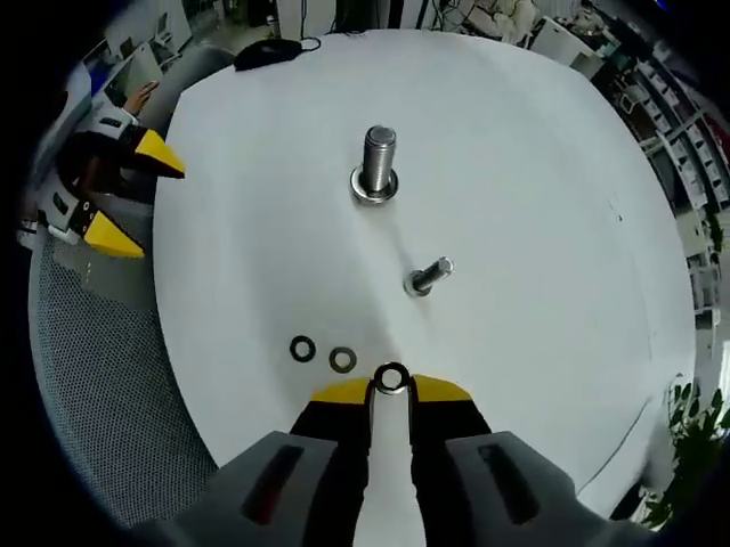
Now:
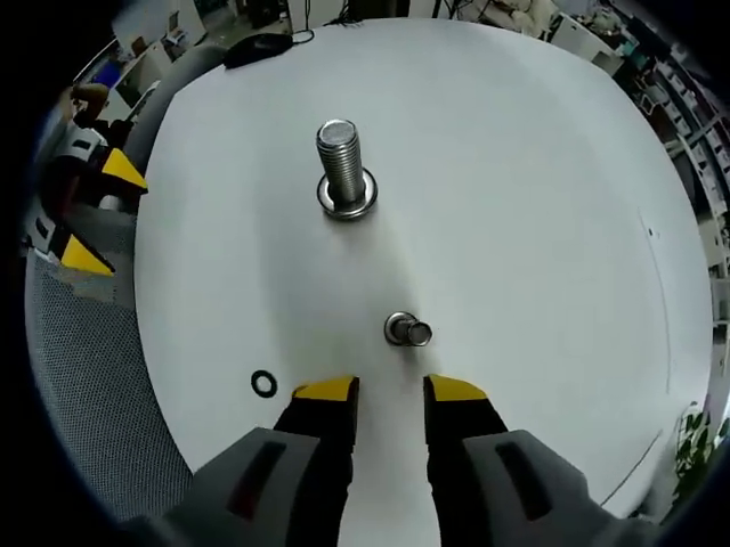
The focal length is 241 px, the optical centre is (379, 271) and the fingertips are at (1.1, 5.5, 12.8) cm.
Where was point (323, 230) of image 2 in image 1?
[351, 213]
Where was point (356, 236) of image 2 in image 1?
[379, 220]
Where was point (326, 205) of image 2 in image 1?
[358, 192]
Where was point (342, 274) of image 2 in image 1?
[370, 249]
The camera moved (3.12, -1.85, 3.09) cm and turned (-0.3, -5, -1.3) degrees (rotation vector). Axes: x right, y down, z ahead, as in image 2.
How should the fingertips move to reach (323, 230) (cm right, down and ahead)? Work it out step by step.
In image 1: (351, 213)
Lens distortion: small
Corrected for the turn = (351, 213) rotated by (0.3, 5, 1.3) degrees = (373, 212)
Shift in x = 373 - 323 = 50 px
Pixels from centre = 373 - 379 = -6 px
Depth = (focal length · move right - pixels from centre · move ahead) / shift = (241 · 3.12 - (-6) · 3.09) / 50 = (751.92 - (-18.54)) / 50 = 770.46 / 50 = 15.4 cm
Right of the camera = (x - centre x) · depth / focal length = (323 - 379) · 15.4 / 241 = -3.6 cm
Down from the camera = (y - centre y) · depth / focal length = (230 - 271) · 15.4 / 241 = -2.6 cm
Offset = (right, down, depth) - fingertips = (-3.6, -2.6, 15.4) - (1.1, 5.5, 12.8) = (-4.7, -8.1, 2.6) cm
Between the fingers? no
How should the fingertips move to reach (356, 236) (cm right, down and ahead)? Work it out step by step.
In image 1: (379, 220)
Lens distortion: small
Corrected for the turn = (379, 220) rotated by (0.3, 5, 1.3) degrees = (401, 219)
Shift in x = 401 - 356 = 45 px
Pixels from centre = 401 - 379 = 22 px
Depth = (focal length · move right - pixels from centre · move ahead) / shift = (241 · 3.12 - 22 · 3.09) / 45 = (751.92 - 67.98) / 45 = 683.94 / 45 = 15.2 cm
Right of the camera = (x - centre x) · depth / focal length = (356 - 379) · 15.2 / 241 = -1.5 cm
Down from the camera = (y - centre y) · depth / focal length = (236 - 271) · 15.2 / 241 = -2.2 cm
Offset = (right, down, depth) - fingertips = (-1.5, -2.2, 15.2) - (1.1, 5.5, 12.8) = (-2.6, -7.7, 2.4) cm
Between the fingers? no
